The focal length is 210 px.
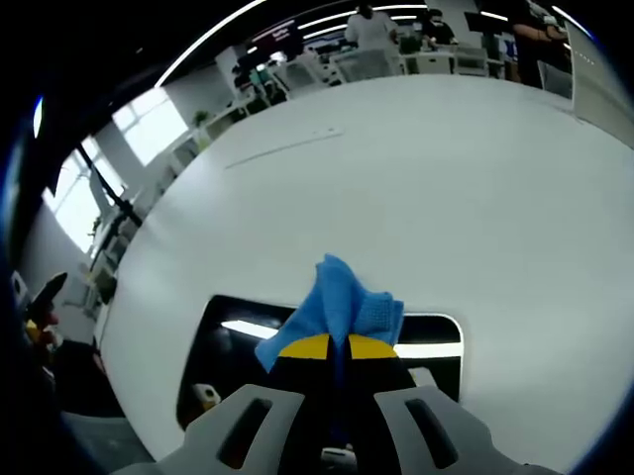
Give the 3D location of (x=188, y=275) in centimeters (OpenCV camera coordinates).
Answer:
(-19.0, 4.5, 23.6)

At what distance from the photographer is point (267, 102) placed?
3.341 metres

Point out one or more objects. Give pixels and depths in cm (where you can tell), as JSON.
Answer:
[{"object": "mirror", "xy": [243, 341]}, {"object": "white table", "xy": [416, 198], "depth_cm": 18.9}, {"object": "blue cleaning cloth", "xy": [337, 309], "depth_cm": 11.7}]

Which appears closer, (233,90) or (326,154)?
(326,154)

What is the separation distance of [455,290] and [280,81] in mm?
2257

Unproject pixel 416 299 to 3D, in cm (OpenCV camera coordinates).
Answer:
(6.1, 4.0, 13.3)

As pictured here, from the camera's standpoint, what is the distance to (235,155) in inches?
19.35

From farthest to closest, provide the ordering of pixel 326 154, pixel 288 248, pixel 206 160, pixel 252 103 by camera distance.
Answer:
pixel 252 103
pixel 206 160
pixel 326 154
pixel 288 248

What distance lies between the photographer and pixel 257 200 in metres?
0.285

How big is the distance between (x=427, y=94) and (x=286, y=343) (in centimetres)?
59.1

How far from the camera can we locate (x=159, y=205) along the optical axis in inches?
21.70

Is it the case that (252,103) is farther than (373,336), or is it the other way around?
(252,103)

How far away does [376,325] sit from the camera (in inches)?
4.23

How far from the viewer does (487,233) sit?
0.140m

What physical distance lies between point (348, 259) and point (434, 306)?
7.9 cm

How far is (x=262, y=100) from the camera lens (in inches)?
127.73

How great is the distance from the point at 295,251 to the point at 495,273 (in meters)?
0.175

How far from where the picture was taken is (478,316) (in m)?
0.107
